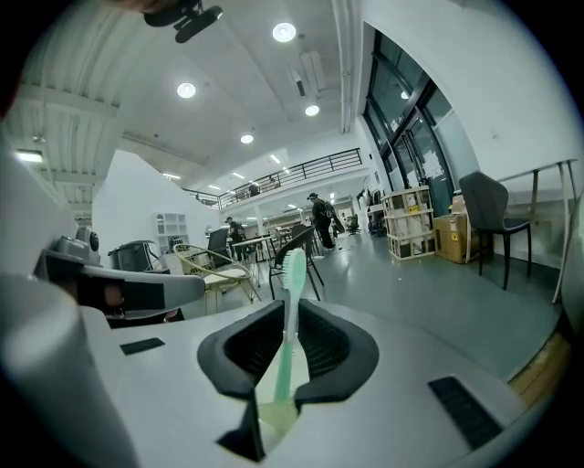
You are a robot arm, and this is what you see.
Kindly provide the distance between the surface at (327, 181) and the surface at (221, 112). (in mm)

About 4807 mm

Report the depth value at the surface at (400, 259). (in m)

About 1.489 m

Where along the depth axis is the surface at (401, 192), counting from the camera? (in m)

About 1.407 m

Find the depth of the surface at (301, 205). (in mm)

About 6784 mm

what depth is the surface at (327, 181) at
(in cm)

About 523.5 cm

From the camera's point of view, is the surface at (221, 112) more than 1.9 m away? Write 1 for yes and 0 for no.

1

